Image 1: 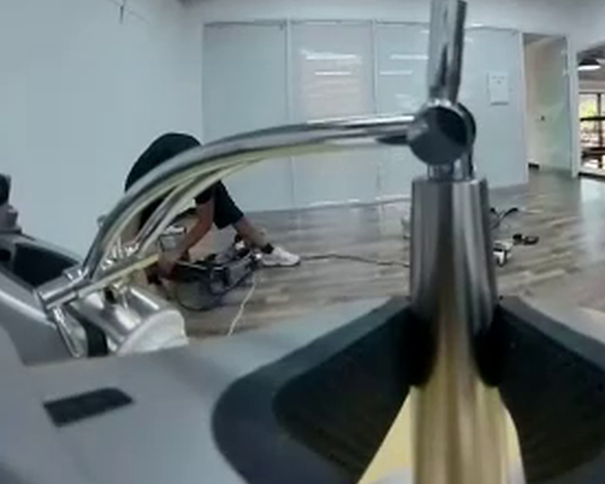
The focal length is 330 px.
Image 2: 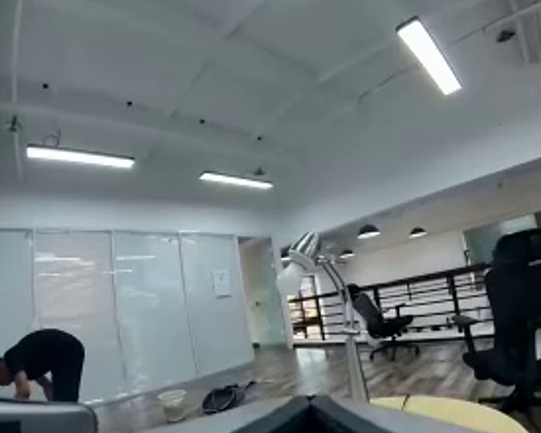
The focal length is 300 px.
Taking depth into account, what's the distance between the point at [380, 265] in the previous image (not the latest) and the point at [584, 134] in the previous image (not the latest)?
445 cm

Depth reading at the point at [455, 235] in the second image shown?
563 cm

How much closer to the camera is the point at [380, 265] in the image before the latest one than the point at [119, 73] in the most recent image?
91 cm

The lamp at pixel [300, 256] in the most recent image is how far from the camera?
54 cm

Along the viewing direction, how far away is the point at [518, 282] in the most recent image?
112 cm

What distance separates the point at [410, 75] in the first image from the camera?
373 cm

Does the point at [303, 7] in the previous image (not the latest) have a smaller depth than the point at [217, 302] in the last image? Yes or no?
Yes

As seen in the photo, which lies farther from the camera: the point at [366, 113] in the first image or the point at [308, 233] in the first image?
The point at [366, 113] in the first image

